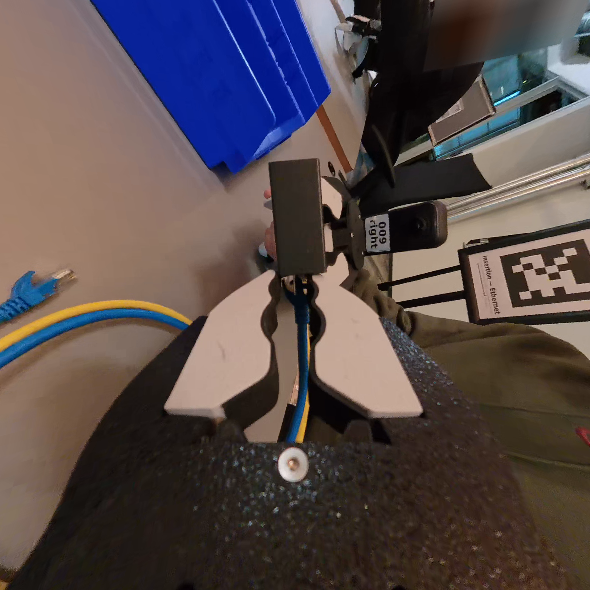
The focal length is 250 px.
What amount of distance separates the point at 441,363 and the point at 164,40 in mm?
471

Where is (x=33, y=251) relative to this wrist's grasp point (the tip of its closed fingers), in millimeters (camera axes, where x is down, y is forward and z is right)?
(-16, 7, -159)

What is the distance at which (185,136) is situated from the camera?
25.8cm

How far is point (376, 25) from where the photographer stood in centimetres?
82.1

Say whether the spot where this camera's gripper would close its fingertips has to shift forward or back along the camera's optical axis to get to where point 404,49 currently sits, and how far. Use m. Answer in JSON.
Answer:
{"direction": "forward", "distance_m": 0.651}

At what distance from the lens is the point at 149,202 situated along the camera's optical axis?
0.702 feet

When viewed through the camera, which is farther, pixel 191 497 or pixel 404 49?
pixel 404 49

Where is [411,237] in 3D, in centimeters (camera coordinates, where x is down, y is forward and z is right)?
(-5.8, 25.0, 11.8)

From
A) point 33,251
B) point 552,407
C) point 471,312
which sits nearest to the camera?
point 33,251

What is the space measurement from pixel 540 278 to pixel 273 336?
2.222 feet

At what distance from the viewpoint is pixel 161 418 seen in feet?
0.200

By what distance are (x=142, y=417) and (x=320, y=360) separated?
0.161 ft

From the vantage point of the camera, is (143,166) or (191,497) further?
(143,166)

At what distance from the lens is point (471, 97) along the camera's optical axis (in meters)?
1.428

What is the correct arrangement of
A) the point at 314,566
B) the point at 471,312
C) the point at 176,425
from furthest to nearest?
the point at 471,312
the point at 176,425
the point at 314,566

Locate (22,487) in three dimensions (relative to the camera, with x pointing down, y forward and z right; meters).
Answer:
(0.101, 0.130, -0.143)

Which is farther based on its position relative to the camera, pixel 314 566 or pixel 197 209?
pixel 197 209

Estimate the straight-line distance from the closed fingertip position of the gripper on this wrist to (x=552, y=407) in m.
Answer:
0.356

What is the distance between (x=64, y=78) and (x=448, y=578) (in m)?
0.312

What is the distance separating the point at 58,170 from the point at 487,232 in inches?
159.53

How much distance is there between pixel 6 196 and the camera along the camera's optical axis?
146 mm

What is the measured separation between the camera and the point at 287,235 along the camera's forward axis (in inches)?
4.62

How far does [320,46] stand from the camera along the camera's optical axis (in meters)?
0.659

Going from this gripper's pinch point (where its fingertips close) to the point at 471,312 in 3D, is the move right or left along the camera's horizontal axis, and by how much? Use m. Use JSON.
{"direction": "right", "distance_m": 0.462}

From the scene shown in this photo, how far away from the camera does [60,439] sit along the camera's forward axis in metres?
0.144

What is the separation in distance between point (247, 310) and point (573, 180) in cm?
434.9

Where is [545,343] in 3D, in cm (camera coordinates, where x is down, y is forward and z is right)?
(6.6, 33.7, 34.2)
